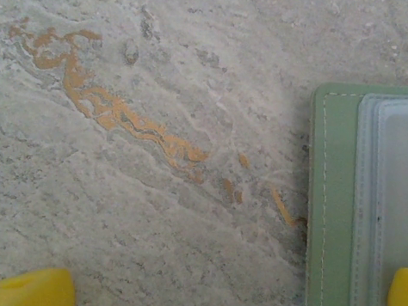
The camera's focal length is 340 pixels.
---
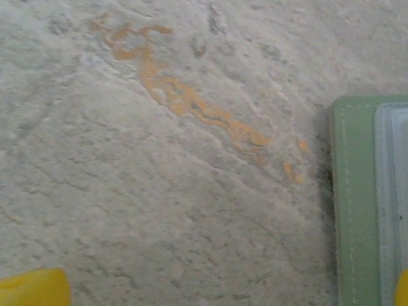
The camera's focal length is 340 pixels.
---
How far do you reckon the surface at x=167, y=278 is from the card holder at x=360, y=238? approx. 0.061 m
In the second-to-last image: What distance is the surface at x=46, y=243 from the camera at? approx. 0.100 m
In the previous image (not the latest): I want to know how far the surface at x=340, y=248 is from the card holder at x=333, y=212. approx. 0.010 m
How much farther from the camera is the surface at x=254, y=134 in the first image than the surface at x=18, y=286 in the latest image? 0.022 m
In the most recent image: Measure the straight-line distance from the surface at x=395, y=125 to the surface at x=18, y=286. approx. 0.108 m
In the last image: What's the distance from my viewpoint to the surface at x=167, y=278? approx. 0.108 m
